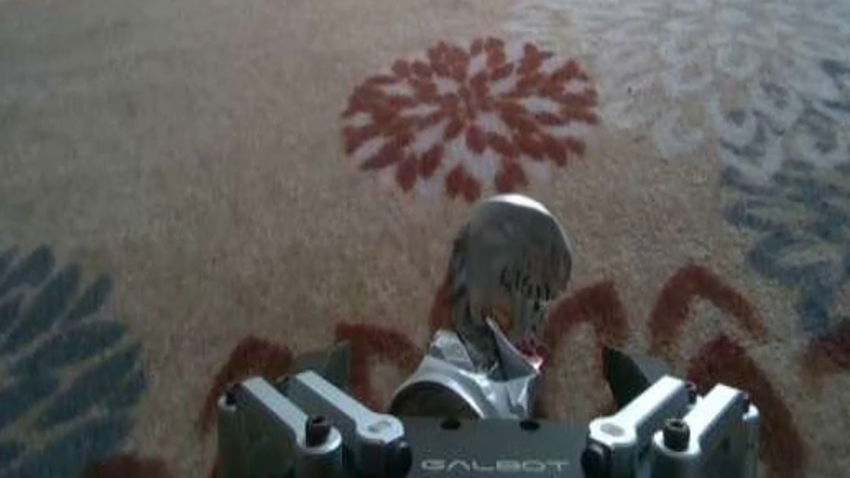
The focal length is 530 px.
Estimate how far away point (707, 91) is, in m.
0.406
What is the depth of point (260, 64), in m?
0.526
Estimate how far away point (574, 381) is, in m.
0.242
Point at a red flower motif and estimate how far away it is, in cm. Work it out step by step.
Position in the image: (464, 122)
Endpoints: (342, 133), (594, 108)
Size in pixels = √((594 − 342)² + (133 − 108)²) = 253 px
Physical size ≈ 19.5 cm
Distance = focal length × physical size / size in pixels = 530 × 19.5 / 253 = 40.8 cm
